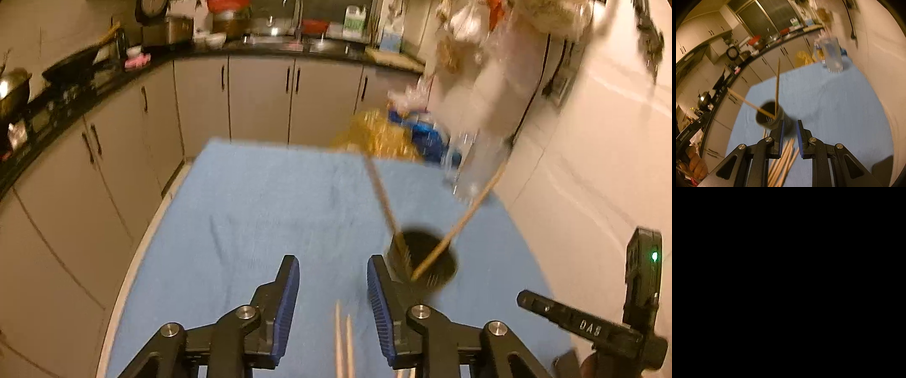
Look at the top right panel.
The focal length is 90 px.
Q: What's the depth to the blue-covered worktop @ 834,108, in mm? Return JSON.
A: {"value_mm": 256}
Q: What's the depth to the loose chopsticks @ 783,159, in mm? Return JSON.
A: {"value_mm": 219}
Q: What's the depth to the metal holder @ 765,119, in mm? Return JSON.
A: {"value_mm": 263}
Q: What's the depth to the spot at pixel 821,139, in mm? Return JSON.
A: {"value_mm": 217}
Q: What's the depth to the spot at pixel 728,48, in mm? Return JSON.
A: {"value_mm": 1219}
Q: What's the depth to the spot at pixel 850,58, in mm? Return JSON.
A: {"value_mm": 554}
